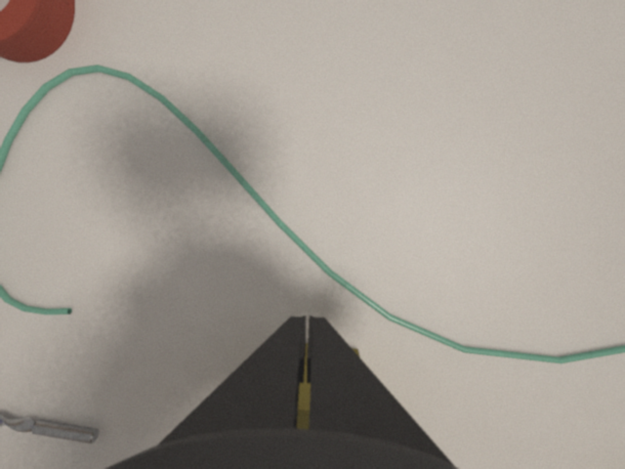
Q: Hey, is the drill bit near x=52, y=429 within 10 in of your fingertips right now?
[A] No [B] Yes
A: [B]
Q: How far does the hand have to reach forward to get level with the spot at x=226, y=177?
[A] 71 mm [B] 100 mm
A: [A]
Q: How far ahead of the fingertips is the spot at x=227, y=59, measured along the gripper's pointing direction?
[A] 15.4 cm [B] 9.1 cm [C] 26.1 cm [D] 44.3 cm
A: [B]
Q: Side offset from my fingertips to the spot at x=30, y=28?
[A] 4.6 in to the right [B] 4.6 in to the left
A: [B]
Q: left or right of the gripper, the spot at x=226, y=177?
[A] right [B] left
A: [B]
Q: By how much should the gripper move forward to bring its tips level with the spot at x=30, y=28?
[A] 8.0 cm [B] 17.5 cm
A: [A]
